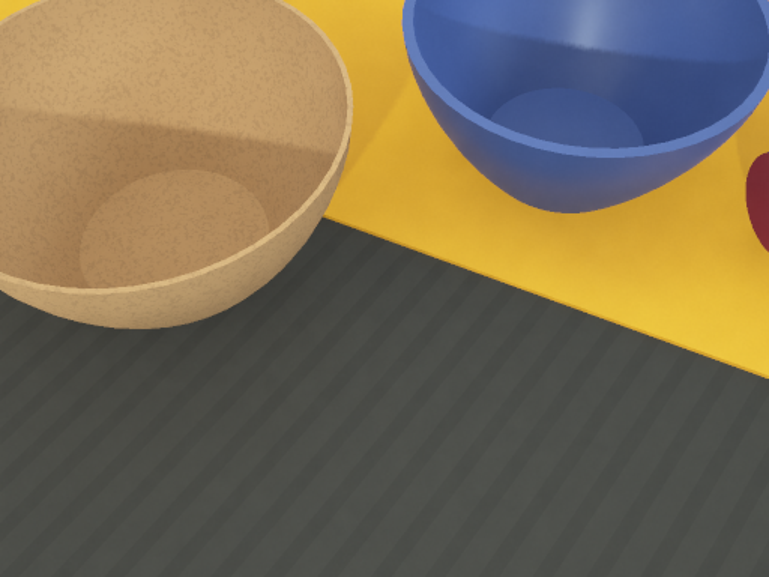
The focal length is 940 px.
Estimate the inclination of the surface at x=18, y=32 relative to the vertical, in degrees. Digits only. 7
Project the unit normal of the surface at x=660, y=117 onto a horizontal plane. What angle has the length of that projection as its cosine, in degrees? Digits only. 34
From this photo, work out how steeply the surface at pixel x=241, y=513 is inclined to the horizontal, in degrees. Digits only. 0
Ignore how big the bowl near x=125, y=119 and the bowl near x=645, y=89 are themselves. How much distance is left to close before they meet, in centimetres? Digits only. 1.8
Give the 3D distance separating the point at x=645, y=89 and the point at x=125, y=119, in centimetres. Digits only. 16.3
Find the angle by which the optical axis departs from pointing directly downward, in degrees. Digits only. 35
